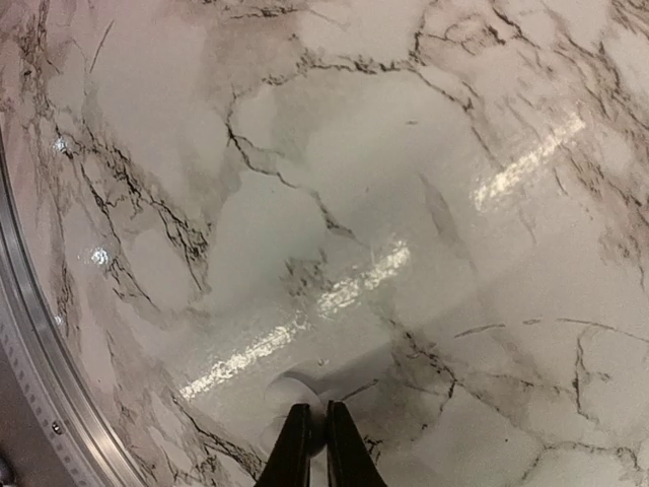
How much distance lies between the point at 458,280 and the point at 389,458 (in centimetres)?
6.2

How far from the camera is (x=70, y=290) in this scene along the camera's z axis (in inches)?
5.77

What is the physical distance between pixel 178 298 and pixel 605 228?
13.8cm

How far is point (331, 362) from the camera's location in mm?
101

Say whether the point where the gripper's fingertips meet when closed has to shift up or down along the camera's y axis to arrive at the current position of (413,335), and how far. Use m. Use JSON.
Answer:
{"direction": "up", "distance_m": 0.026}

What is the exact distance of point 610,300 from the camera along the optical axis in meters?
0.07

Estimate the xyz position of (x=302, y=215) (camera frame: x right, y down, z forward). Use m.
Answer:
(-0.004, -0.007, 0.101)

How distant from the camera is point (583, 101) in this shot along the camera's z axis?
0.07 meters

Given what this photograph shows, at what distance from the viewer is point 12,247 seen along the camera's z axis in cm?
17.5

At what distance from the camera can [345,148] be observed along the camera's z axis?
0.311ft

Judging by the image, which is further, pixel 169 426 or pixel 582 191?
pixel 169 426

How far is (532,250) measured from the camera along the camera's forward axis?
0.261ft

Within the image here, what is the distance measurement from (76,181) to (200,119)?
81 mm

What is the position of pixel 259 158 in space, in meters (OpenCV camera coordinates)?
(-0.017, -0.025, 0.104)

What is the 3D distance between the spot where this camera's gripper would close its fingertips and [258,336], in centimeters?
3.3

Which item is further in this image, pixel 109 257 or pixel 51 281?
pixel 51 281

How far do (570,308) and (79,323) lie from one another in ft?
0.66

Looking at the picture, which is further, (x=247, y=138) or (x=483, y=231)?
(x=247, y=138)

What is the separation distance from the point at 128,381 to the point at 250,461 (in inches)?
2.65

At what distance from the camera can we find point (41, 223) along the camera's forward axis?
0.15m

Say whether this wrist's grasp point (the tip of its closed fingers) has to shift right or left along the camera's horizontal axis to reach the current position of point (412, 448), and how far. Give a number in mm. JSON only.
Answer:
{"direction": "right", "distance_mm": 29}

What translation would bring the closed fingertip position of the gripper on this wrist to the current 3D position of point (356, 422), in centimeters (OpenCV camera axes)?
(1.2, 0.5, 0.6)

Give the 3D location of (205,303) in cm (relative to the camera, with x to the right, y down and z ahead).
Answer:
(-3.8, 2.2, 11.5)

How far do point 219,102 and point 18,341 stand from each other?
233 mm

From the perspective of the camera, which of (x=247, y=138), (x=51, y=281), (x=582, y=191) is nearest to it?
(x=582, y=191)

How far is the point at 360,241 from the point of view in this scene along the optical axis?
0.10m

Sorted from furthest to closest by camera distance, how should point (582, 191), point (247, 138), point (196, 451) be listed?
point (196, 451), point (247, 138), point (582, 191)
